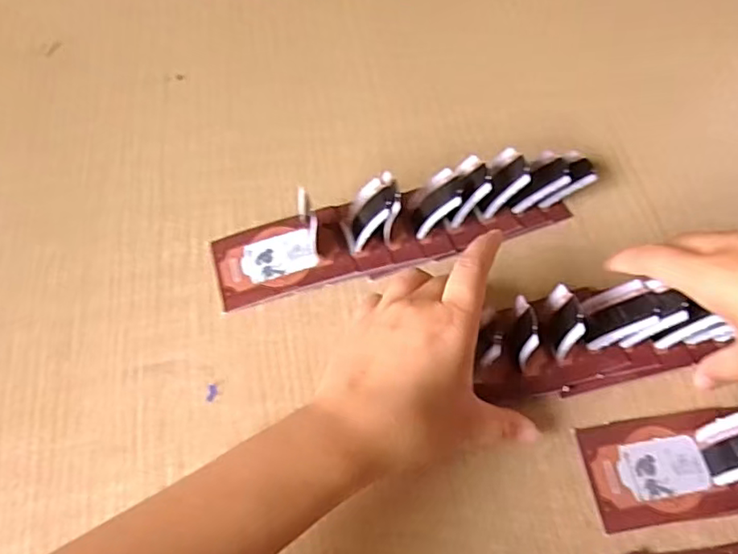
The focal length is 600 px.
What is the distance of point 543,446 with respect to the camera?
1.061ft

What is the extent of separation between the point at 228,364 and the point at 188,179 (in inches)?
5.69

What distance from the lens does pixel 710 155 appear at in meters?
0.432

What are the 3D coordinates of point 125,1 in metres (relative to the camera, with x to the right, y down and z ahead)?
(-0.212, -0.241, 0.538)

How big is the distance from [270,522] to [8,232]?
291mm

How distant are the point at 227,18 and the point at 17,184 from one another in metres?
0.218

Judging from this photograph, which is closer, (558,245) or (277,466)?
(277,466)

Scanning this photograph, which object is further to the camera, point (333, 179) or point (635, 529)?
point (333, 179)

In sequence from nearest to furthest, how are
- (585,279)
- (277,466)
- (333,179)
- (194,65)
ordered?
1. (277,466)
2. (585,279)
3. (333,179)
4. (194,65)

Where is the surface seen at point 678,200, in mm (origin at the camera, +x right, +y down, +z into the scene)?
(219, -54, 409)

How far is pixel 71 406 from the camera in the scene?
0.341 m

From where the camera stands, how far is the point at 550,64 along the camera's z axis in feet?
1.594

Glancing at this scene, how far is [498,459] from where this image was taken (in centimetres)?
32.0

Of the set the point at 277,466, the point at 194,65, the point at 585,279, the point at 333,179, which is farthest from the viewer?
the point at 194,65

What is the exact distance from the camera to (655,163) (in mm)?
424

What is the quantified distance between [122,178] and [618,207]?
34.6 cm

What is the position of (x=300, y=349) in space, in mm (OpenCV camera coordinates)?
(-40, 42, 356)

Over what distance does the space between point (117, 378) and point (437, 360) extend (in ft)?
0.622

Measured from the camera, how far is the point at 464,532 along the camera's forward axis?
30.0 cm

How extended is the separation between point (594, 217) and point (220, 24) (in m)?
0.349

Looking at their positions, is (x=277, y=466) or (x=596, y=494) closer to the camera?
(x=277, y=466)

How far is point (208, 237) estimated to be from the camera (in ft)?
1.307

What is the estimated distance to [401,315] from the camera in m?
0.292
